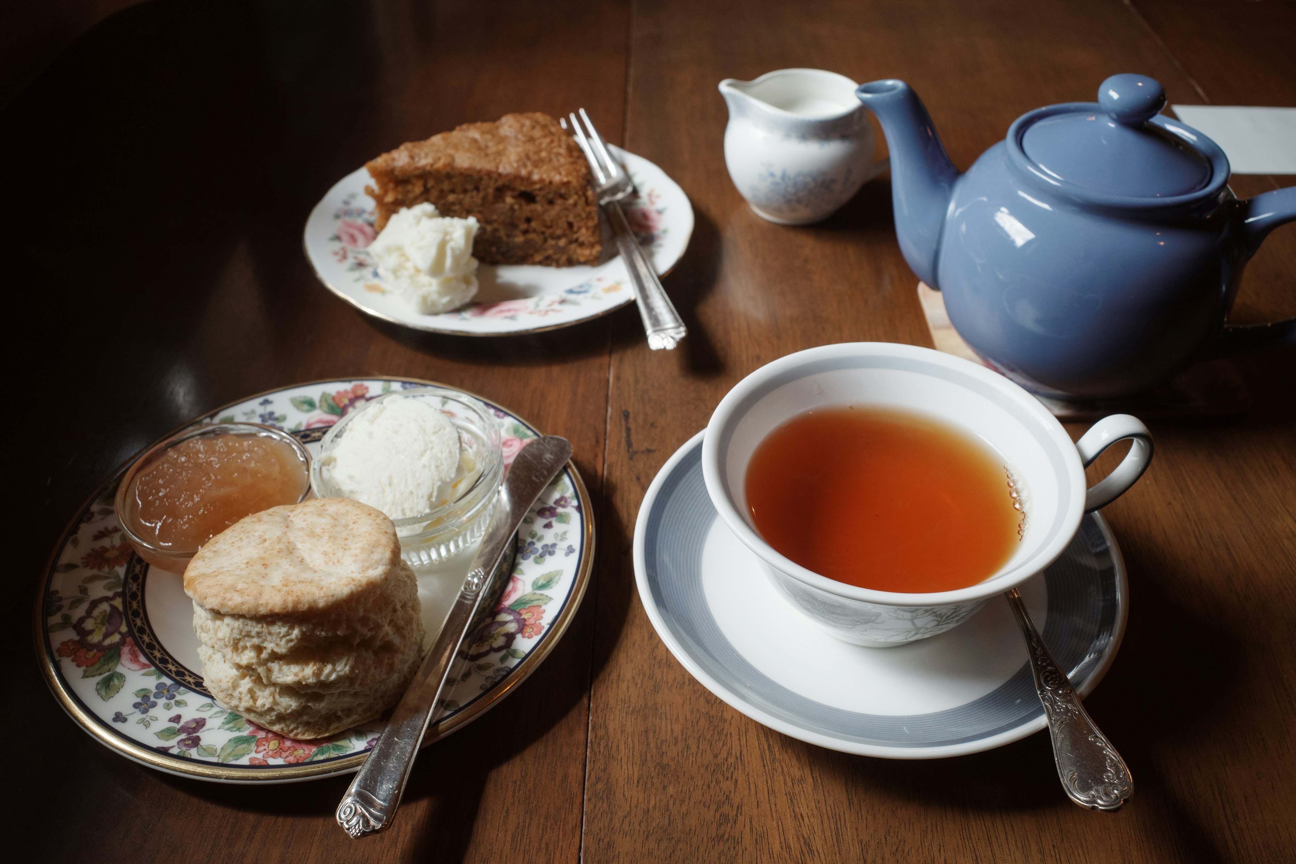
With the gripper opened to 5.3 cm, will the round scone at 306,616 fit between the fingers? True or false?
False

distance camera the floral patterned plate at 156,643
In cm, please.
The floral patterned plate at 156,643 sits about 30.4 cm away.

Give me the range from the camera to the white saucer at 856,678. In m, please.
I'd say 0.281 m.

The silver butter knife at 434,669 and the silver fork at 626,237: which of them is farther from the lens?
The silver fork is the more distant one.

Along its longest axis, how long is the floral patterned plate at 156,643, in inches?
I'd put the floral patterned plate at 156,643 at 7.2 in.

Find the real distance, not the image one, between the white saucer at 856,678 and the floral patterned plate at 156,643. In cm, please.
Best guess: 22.7 cm.

